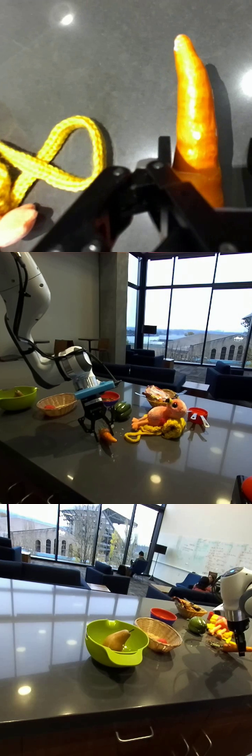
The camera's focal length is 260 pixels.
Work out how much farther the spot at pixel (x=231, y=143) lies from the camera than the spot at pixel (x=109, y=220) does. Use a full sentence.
The distance from the camera to the spot at pixel (x=231, y=143) exceeds that to the spot at pixel (x=109, y=220) by 9.1 centimeters.
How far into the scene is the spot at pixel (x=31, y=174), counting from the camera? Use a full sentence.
The spot at pixel (x=31, y=174) lies at roughly 22.8 centimeters from the camera.
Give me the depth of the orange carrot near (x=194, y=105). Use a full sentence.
Looking through the camera, the orange carrot near (x=194, y=105) is about 15.4 centimeters away.
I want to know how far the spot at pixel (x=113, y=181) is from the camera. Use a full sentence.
Along the camera's viewing axis, the spot at pixel (x=113, y=181) is 11.2 centimeters out.
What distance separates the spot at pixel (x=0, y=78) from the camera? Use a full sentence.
Relative to the camera, the spot at pixel (x=0, y=78) sits at a depth of 29.0 centimeters.
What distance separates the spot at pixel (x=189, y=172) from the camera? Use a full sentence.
Measured from the camera, the spot at pixel (x=189, y=172) is 15.2 centimeters away.
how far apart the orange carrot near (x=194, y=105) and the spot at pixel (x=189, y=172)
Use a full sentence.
The orange carrot near (x=194, y=105) and the spot at pixel (x=189, y=172) are 4.1 centimeters apart.
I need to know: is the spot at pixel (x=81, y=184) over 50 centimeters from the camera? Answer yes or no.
no
